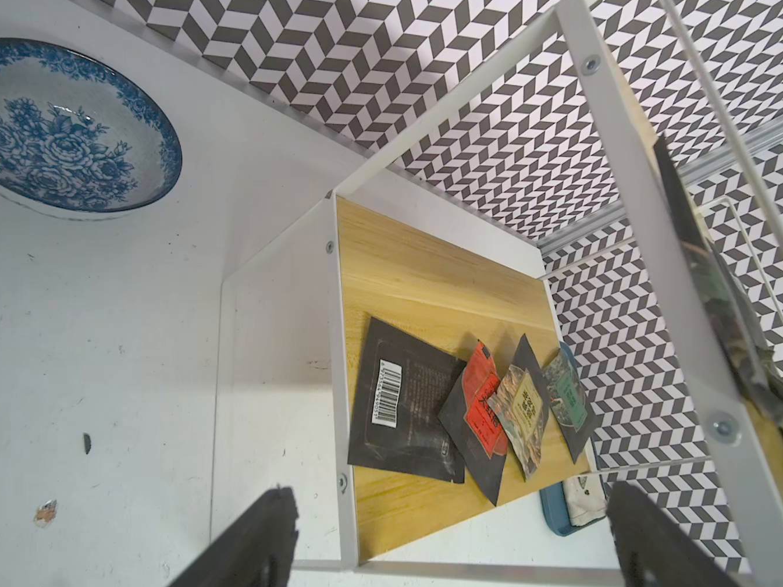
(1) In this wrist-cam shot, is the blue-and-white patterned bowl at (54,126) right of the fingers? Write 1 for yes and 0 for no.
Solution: 0
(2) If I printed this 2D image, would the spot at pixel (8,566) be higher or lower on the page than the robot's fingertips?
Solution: In the 2D image, the spot at pixel (8,566) appears lower than the robot's fingertips.
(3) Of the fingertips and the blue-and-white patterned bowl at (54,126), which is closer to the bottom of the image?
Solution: The fingertips are nearer the bottom of the image than the blue-and-white patterned bowl at (54,126).
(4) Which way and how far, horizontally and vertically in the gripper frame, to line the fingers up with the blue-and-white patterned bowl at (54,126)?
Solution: It's 10.5 in to the left and 1.9 in up.
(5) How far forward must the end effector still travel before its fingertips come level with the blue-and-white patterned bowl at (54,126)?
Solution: 9.0 in along the approach axis.
